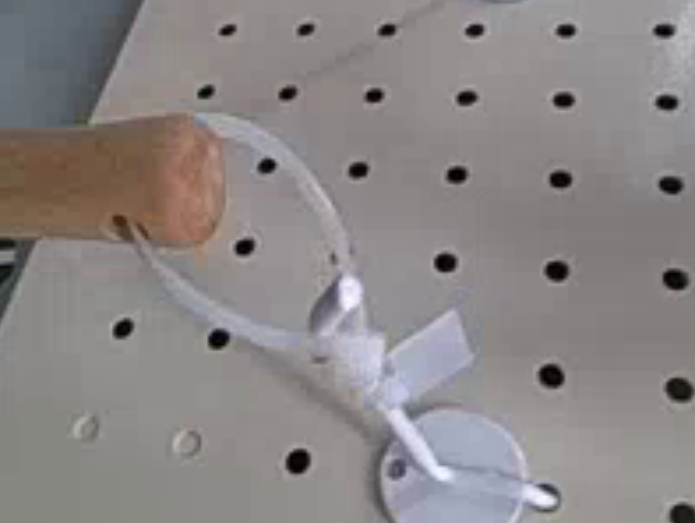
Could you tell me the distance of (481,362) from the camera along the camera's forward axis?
0.637 ft

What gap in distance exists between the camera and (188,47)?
26.7cm

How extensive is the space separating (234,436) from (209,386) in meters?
0.015

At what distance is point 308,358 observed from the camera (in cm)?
20.2

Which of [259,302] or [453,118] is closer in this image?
[259,302]

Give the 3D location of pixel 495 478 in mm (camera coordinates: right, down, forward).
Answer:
(33, 49, 176)

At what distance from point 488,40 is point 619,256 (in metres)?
0.086

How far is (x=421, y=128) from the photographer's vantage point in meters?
0.232

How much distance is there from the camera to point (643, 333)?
0.191 meters

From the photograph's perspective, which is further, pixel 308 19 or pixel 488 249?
pixel 308 19

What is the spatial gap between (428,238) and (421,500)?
0.071 m

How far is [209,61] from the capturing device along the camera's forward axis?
262mm

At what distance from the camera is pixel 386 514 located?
180 millimetres

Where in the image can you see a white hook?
[333, 319]

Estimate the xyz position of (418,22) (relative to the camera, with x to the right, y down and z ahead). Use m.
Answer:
(0.024, -0.081, 0.255)

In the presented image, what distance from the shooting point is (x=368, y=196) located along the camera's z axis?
8.80 inches

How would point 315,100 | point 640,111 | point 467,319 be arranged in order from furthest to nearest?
point 315,100, point 640,111, point 467,319

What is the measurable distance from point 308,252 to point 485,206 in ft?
0.168
